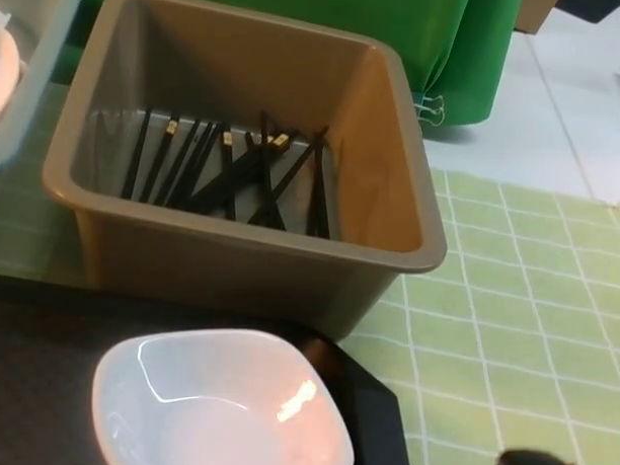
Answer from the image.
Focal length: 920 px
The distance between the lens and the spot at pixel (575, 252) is 29 inches.
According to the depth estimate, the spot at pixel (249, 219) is 26 inches from the camera.
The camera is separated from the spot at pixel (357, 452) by 18 inches.
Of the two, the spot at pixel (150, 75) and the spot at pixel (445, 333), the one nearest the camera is the spot at pixel (445, 333).
